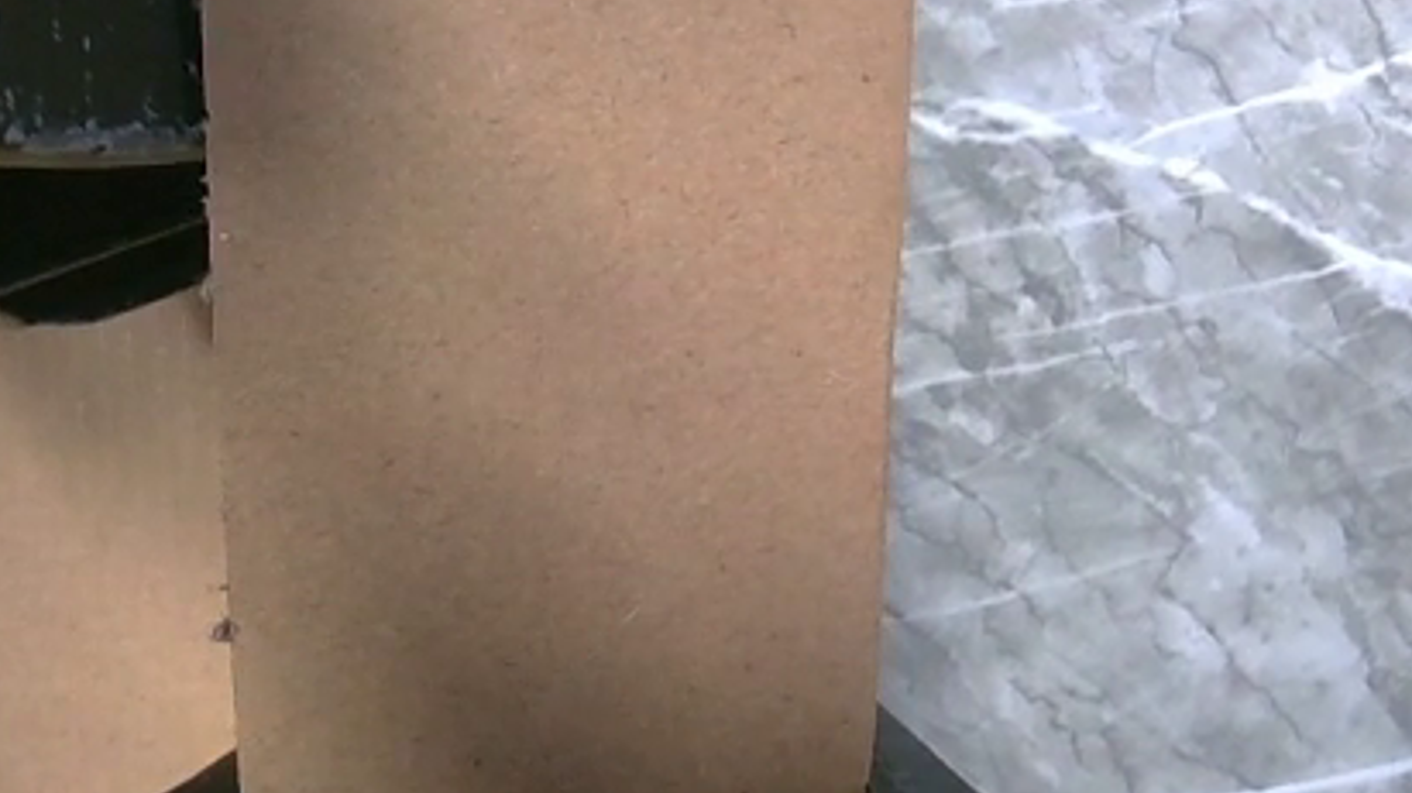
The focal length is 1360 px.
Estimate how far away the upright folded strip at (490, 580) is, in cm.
9.8
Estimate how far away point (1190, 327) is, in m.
0.196
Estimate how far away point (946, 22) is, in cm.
18.6
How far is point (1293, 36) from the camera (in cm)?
18.6
